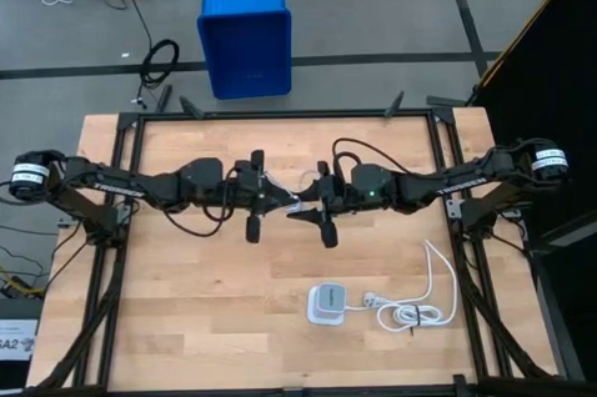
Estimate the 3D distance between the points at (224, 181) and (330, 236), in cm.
23.9
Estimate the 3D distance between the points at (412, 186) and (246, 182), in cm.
32.8
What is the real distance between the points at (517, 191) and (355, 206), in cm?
30.9
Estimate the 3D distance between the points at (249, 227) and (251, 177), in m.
0.097
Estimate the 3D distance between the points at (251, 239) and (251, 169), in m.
0.138
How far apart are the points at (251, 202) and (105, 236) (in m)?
0.374
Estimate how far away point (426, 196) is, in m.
0.777
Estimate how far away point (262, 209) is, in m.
0.796
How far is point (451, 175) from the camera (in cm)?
74.6
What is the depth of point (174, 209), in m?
0.787
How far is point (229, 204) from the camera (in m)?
0.800
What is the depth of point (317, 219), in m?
0.820
